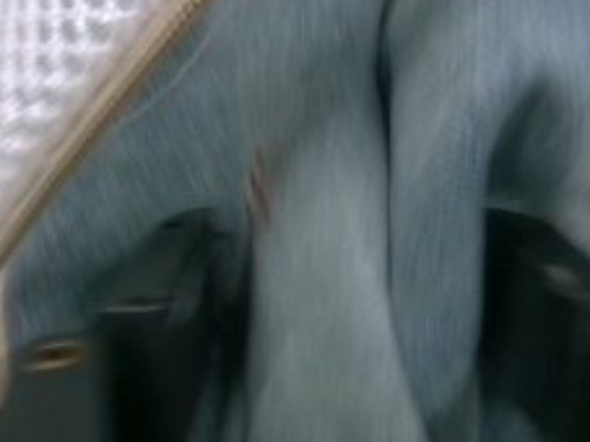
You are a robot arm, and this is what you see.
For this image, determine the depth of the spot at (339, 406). 7.4 cm.
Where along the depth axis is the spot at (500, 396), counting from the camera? 8.5 cm.
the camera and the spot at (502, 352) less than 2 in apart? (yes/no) No.
